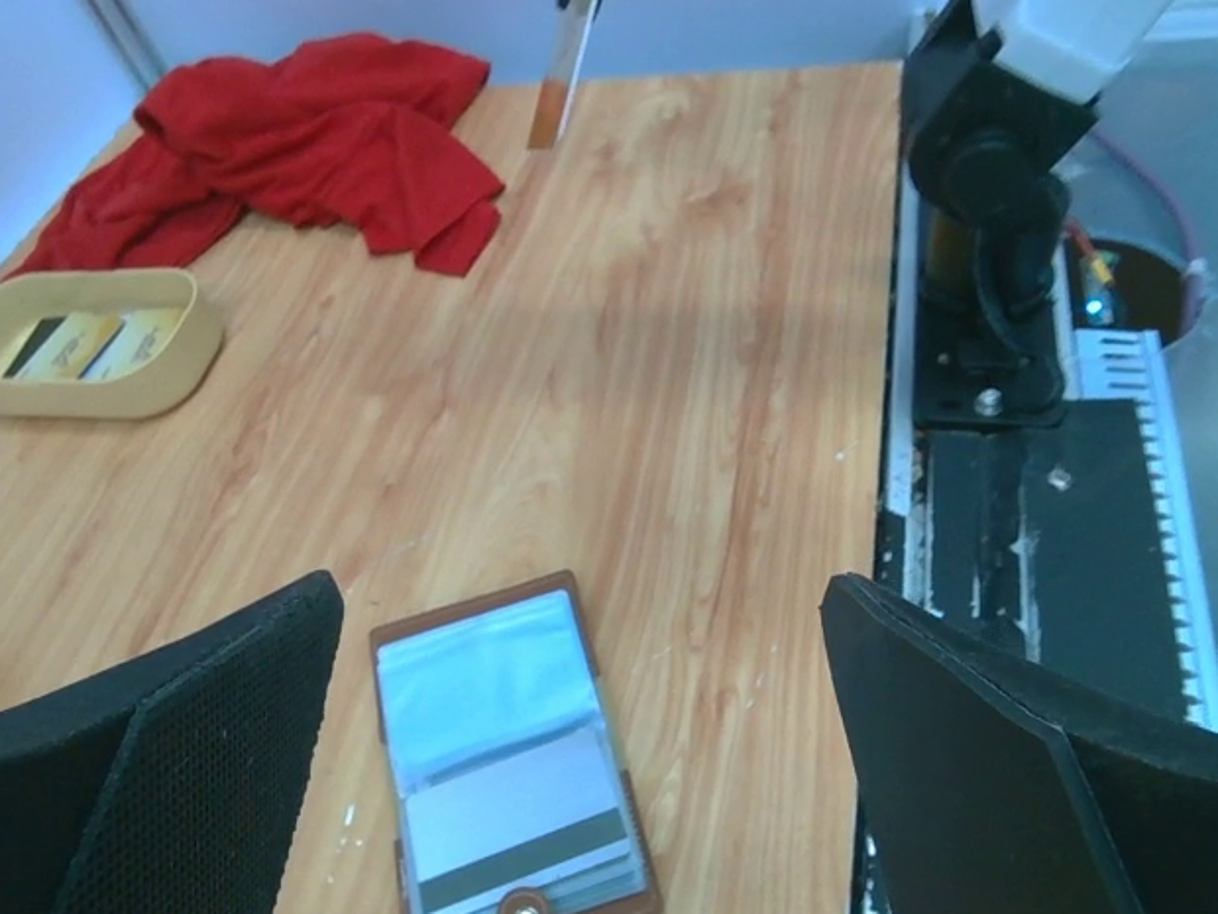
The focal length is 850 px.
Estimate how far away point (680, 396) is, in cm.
47.5
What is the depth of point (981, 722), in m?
0.089
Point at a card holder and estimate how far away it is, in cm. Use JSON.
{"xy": [519, 830], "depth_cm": 34.0}
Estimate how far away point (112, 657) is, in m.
0.446
